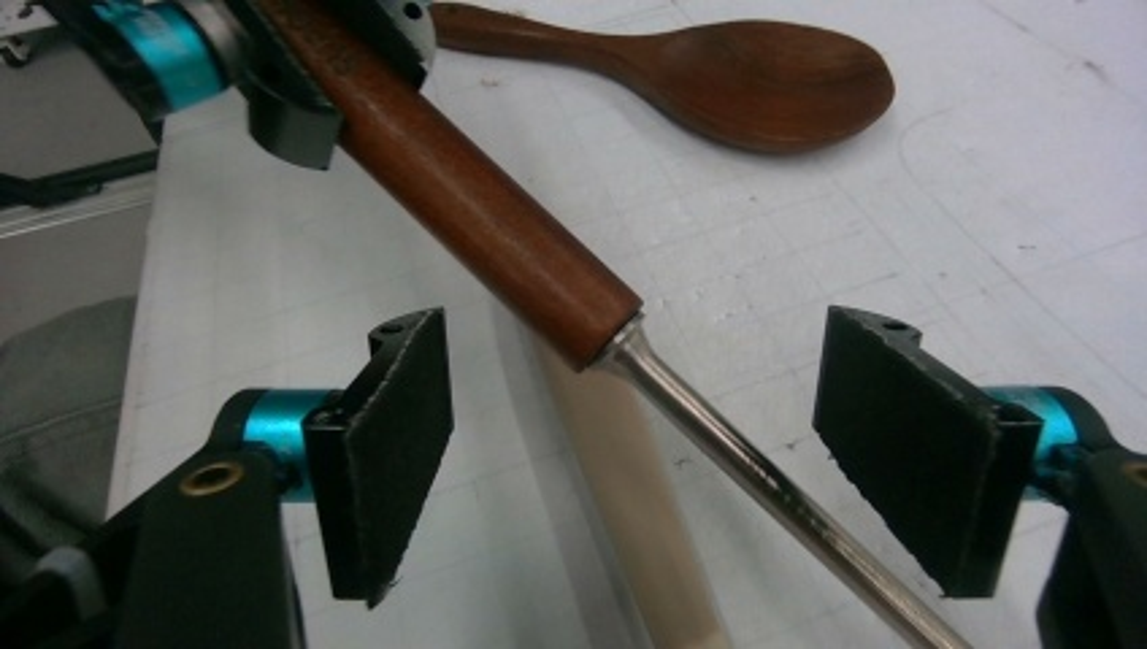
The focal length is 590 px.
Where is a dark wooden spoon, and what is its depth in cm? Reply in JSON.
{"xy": [777, 87], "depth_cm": 23.5}
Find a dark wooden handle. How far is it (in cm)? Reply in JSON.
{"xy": [461, 196], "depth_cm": 10.3}
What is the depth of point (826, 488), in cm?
15.0
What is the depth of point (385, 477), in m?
0.074
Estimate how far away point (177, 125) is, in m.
0.268
